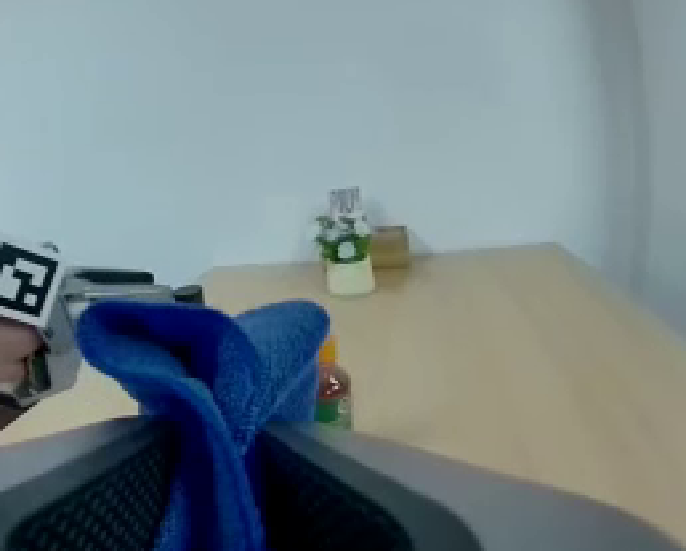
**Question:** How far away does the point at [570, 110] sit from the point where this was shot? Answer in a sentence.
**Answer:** The distance between the lens and the point at [570, 110] is 101.1 cm.

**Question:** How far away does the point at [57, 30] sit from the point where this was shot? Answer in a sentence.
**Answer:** The distance between the lens and the point at [57, 30] is 96.4 cm.

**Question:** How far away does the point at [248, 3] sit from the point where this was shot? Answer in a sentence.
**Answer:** The distance between the lens and the point at [248, 3] is 95.1 cm.

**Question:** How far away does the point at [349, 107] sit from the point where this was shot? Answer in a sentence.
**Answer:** The distance between the lens and the point at [349, 107] is 104.2 cm.

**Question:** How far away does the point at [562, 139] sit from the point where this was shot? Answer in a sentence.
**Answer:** The distance between the lens and the point at [562, 139] is 103.7 cm.

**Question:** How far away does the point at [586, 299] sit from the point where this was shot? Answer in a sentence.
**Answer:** The distance between the lens and the point at [586, 299] is 76.0 cm.

